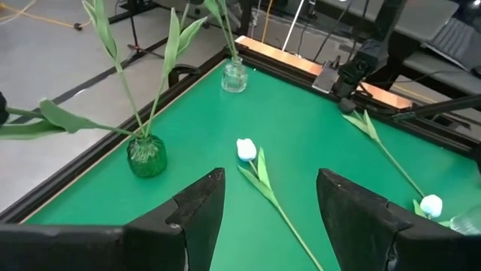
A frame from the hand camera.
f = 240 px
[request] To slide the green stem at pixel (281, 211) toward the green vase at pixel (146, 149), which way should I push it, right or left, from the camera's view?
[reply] Left
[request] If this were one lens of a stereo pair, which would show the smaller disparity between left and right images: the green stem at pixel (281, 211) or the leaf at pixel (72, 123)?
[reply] The green stem
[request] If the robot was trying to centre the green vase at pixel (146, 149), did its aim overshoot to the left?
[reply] No
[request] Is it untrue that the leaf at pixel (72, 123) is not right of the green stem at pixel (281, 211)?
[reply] No
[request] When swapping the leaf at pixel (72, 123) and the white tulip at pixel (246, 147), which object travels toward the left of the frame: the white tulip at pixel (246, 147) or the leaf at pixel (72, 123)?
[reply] The white tulip
